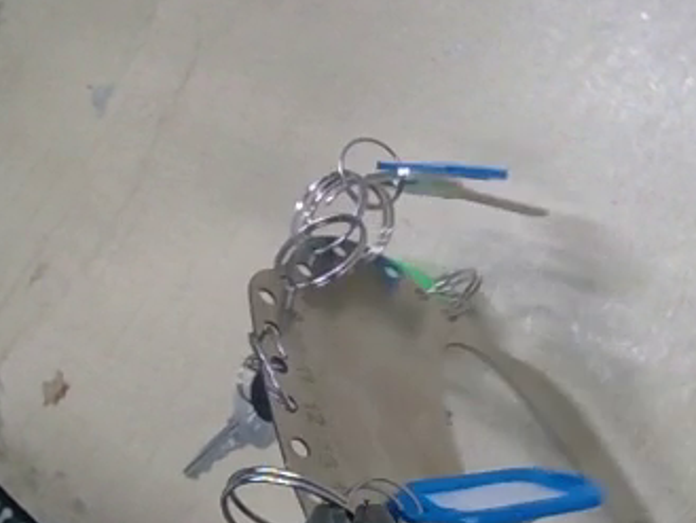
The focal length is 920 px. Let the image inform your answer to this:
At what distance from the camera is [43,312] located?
0.423 metres

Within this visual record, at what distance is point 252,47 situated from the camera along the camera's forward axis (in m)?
0.384

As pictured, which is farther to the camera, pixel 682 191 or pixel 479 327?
pixel 479 327

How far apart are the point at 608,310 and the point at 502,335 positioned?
0.034m

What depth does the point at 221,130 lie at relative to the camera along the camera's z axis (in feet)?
1.257

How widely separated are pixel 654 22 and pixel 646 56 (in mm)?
11

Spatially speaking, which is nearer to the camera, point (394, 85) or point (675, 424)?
point (675, 424)

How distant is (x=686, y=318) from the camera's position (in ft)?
0.826

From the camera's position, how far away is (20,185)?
0.459m

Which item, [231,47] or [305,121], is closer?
[305,121]

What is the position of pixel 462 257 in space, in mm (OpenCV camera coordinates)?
(37, -1, 299)

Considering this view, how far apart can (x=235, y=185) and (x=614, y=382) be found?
175 millimetres

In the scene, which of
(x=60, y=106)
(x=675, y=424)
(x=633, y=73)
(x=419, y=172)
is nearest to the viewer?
(x=675, y=424)

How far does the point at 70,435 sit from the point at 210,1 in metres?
0.196

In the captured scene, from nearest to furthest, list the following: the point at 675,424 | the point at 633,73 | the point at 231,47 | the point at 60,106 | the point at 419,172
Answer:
the point at 675,424 → the point at 633,73 → the point at 419,172 → the point at 231,47 → the point at 60,106

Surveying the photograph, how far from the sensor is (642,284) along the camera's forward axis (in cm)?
26.1

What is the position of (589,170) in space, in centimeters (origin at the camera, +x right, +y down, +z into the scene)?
(7.3, -2.7, 28.1)

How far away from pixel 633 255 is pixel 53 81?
0.315 m

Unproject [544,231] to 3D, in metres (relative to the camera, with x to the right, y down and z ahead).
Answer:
(0.061, -0.009, 0.284)

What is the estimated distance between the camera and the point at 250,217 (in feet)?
1.181

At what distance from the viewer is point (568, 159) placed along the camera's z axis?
28.7 cm

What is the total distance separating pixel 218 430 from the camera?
1.119ft

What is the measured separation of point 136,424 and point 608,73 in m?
0.221
